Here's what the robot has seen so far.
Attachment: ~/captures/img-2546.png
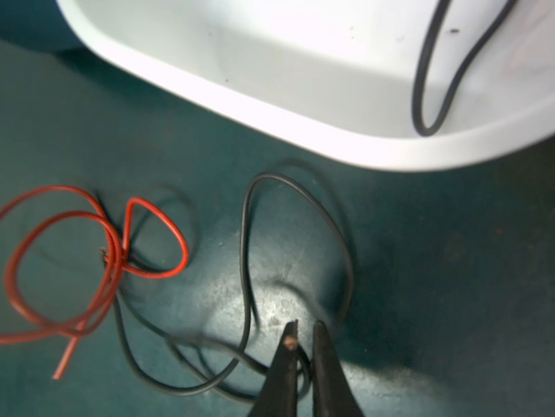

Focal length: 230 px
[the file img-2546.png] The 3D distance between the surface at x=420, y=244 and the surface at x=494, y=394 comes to 6.4 centimeters.
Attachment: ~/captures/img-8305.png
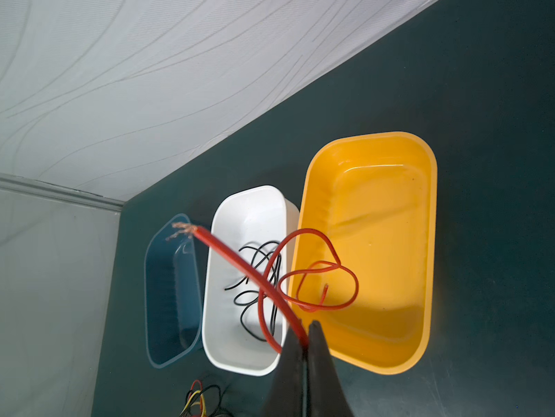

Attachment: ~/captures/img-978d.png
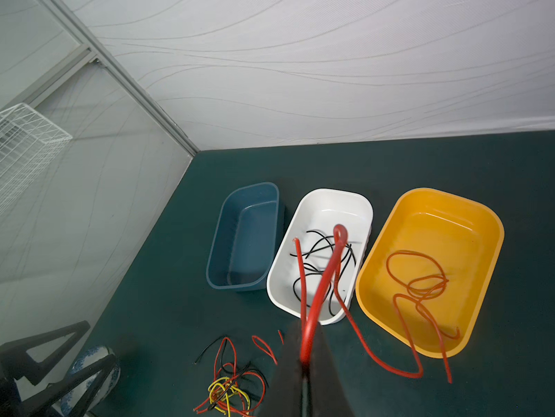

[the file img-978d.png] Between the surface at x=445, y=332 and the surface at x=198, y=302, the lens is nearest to the surface at x=445, y=332.
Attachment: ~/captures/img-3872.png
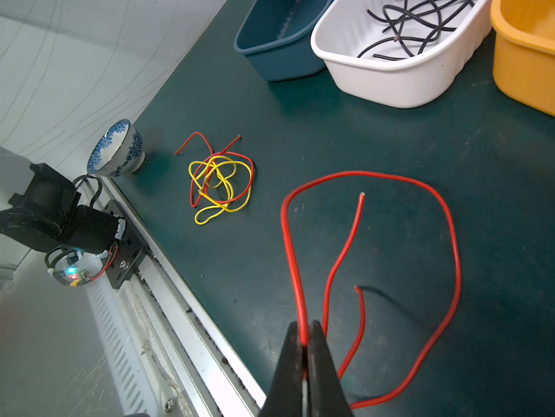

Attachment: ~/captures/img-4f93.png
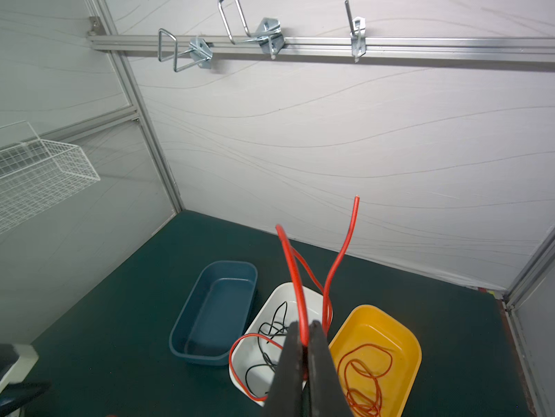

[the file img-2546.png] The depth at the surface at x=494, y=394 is 9.0 centimeters.
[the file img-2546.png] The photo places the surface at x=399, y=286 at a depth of 10.3 centimeters.
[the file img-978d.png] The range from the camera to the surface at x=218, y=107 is 73.2 centimeters.
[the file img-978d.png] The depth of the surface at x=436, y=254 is 39.8 centimeters.
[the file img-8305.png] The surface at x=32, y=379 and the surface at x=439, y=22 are 108.9 centimeters apart.
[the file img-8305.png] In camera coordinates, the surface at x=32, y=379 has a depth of 64.4 centimeters.
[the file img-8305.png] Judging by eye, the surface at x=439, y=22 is 31.8 centimeters from the camera.
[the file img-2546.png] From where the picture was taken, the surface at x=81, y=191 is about 16.8 centimeters away.
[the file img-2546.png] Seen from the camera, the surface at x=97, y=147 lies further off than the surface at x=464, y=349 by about 7.6 centimeters.
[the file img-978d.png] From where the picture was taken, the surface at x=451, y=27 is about 36.2 centimeters away.
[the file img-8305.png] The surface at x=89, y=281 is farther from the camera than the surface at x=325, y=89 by 34.7 centimeters.
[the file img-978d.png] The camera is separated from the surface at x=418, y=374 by 33.4 centimeters.
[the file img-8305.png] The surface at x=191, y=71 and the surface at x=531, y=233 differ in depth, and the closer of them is the surface at x=531, y=233.
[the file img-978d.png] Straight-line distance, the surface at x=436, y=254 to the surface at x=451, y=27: 37.4 centimeters.
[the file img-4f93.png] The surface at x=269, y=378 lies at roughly 53.4 centimeters from the camera.
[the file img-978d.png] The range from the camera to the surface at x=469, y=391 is 30.3 centimeters.
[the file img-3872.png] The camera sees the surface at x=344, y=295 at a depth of 19.9 centimeters.
